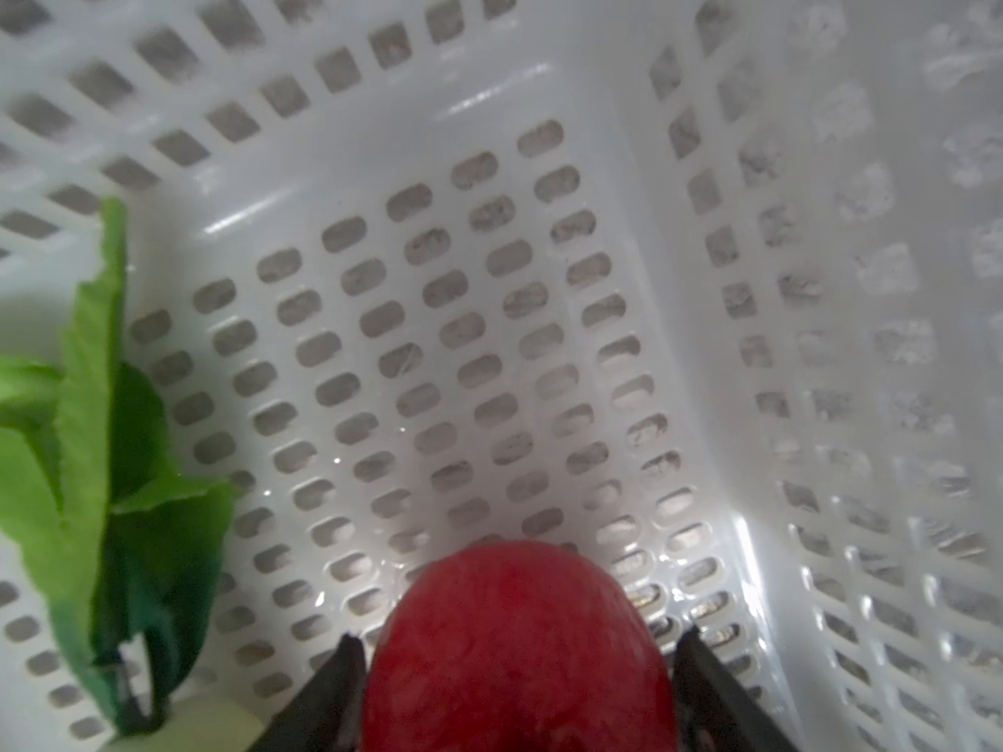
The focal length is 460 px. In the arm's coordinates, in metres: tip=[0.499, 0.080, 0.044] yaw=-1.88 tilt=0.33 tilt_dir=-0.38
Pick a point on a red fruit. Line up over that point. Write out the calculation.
Red fruit: at (520, 694)
Spot straight below the gripper: (516, 663)
Error right in the image ≈ 0.000 m
Error up in the image ≈ 0.015 m, after correcting for the viewing angle (in raw pixels, the point is below the landing spot)
Image right, in the arm's axes = (cos(yaw), sin(yaw)) = (cos(-1.88), sin(-1.88)) = (-0.304, -0.953)
Image up, in the arm's axes = (-sin(yaw), cos(yaw)) = (0.953, -0.304)
Move = error right * image right + error up * image up = 0.000 * (-0.304, -0.953) + 0.015 * (0.953, -0.304) = (0.014, -0.005) m
Goal = tip + move = (0.499, 0.080) + (0.014, -0.005) = (0.513, 0.075) m
Distance to move = sqrt(0.014^2 + (-0.005)^2) = 0.015 m
Lined up already (within 0.02 m)? 0.015 < 0.02, so yes
